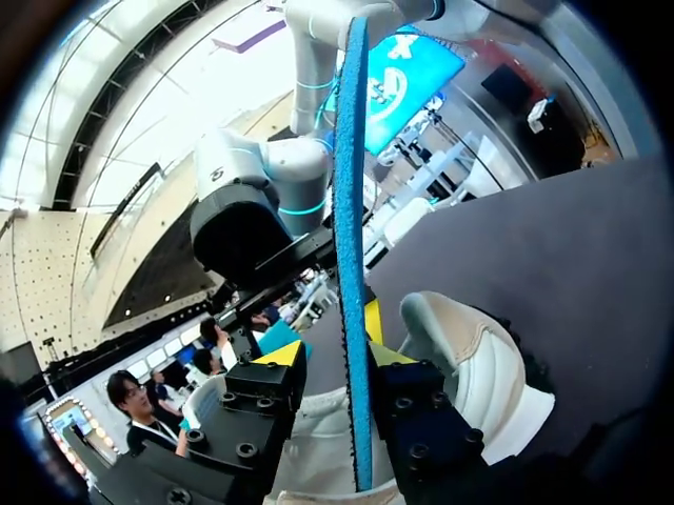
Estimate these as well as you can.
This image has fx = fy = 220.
Q1. From the viewpoint of this shot, is point (412, 193) under 0.9m away? Yes or no?
A1. no

Q2. Which one is more distant from the lens: point (248, 112) or point (256, 145)?
A2. point (248, 112)

Q3. distance from camera to point (461, 119)?
A3. 1.95m

Q4. What's the straight distance from point (461, 119) over to point (248, 112)?
A4. 5.33m

Q5. Which is farther out, point (374, 124) or point (279, 360)?
A5. point (374, 124)

Q6. How far away from the viewer does point (324, 196) sit?
A6. 0.36m

